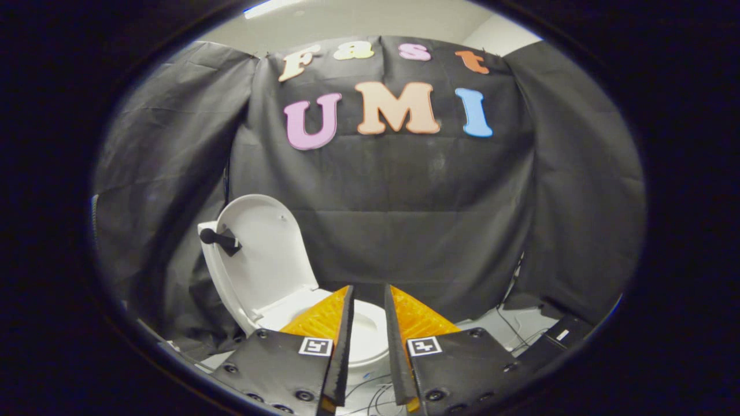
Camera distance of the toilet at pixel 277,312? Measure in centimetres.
46.5
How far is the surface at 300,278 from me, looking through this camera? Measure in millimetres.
643
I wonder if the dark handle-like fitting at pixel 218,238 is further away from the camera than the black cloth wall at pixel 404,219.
No.
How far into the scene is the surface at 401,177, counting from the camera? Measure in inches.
29.9
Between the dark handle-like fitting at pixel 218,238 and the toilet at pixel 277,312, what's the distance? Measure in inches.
12.4
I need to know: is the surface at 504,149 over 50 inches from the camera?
No.
